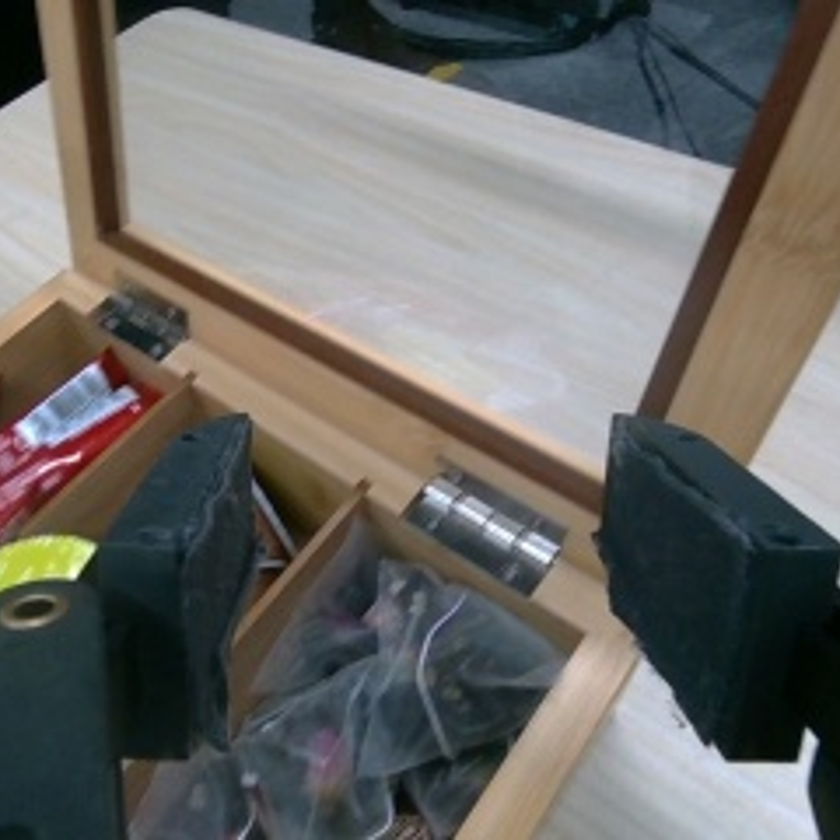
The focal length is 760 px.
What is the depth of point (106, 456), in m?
0.223
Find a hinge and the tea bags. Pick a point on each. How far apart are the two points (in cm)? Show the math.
Hinge: pixel (481, 516), depth: about 19.6 cm
Tea bags: pixel (393, 684), depth: about 18.1 cm
Difference in the image plane: about 4.5 cm
Depth difference = 19.6 - 18.1 = 1.5 cm
Straight-line distance = sqrt(difference in the image plane^2 + depth difference^2) = sqrt(4.5^2 + 1.5^2) = 4.7 cm
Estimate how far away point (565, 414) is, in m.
0.301
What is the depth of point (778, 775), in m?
0.218
